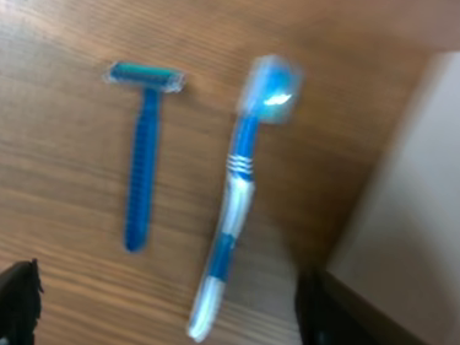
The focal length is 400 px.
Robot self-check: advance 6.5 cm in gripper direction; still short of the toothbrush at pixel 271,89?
Yes

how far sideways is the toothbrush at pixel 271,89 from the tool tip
Maybe 6.0 cm to the right.

